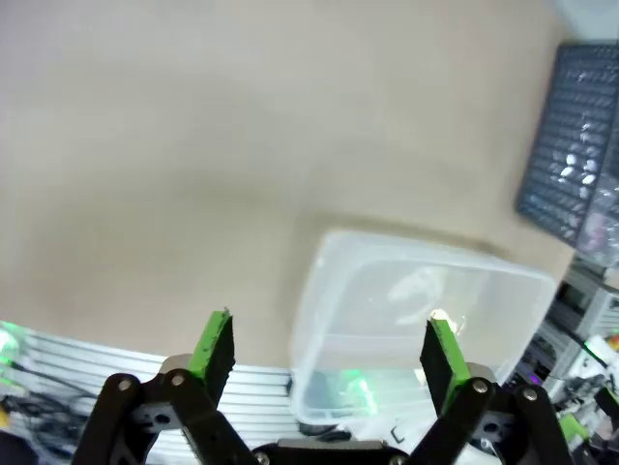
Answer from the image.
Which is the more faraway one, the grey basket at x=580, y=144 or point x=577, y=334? Point x=577, y=334
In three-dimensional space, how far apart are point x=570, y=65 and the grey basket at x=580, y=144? Approx. 12.0 centimeters
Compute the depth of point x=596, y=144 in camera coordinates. Approx. 30.3 centimeters
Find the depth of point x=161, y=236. Approx. 31.9 centimeters
